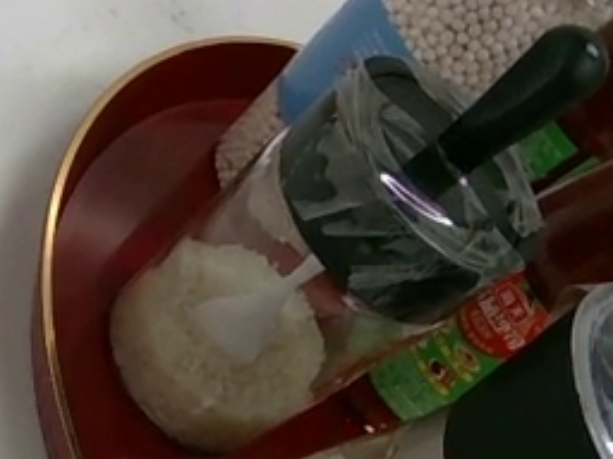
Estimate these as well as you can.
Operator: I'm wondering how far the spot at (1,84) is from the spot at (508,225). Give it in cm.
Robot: 17.4 centimetres
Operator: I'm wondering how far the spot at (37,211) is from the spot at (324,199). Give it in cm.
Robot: 11.5 centimetres
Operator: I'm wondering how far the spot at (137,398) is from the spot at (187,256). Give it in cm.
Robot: 4.6 centimetres
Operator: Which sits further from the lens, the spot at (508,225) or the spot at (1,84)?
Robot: The spot at (1,84)
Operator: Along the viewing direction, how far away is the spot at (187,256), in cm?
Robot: 25.8 centimetres
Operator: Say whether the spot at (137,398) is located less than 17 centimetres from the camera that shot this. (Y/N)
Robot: N
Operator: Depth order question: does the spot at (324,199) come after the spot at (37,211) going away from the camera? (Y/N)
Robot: N
